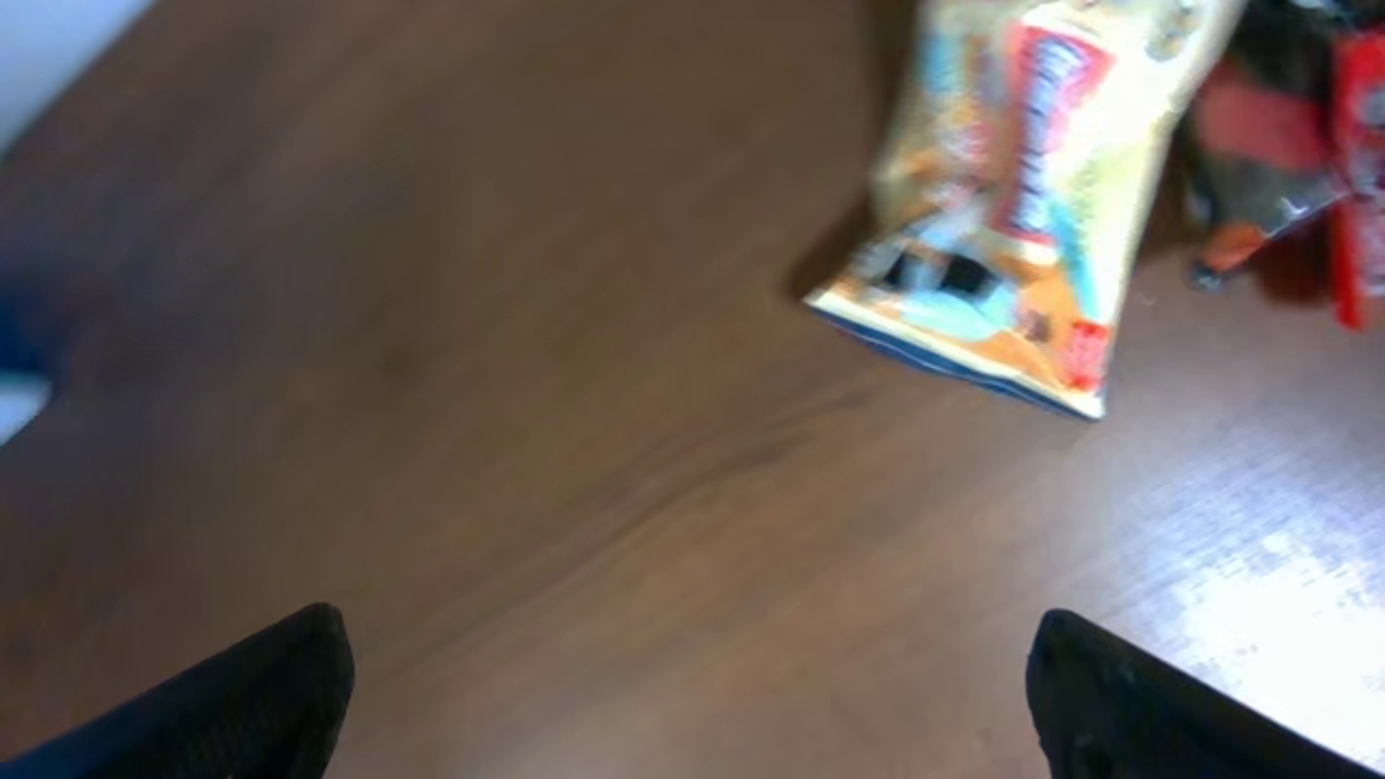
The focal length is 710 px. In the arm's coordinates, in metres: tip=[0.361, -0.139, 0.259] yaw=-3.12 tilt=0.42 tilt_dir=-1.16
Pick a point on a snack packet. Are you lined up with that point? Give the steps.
Snack packet: pixel (1054, 83)
Going straight down, the gripper lands at: (776, 432)
Gap right in the image: about 0.114 m
Gap up in the image: about 0.150 m
Image right, in the arm's axes = (cos(yaw), sin(yaw)) = (cos(-3.12), sin(-3.12)) = (-1.000, -0.022)
Image up, in the arm's axes = (-sin(yaw), cos(yaw)) = (0.022, -1.000)
Move = gap right * image right + gap up * image up = 0.114 * (-1.000, -0.022) + 0.150 * (0.022, -1.000) = (-0.111, -0.153) m
New position = tip + move = (0.361, -0.139) + (-0.111, -0.153) = (0.250, -0.292) m
Length of the move = sqrt((-0.111)^2 + (-0.153)^2) = 0.189 m
Lined up (within 0.02 m)? 0.189 >= 0.02, so no
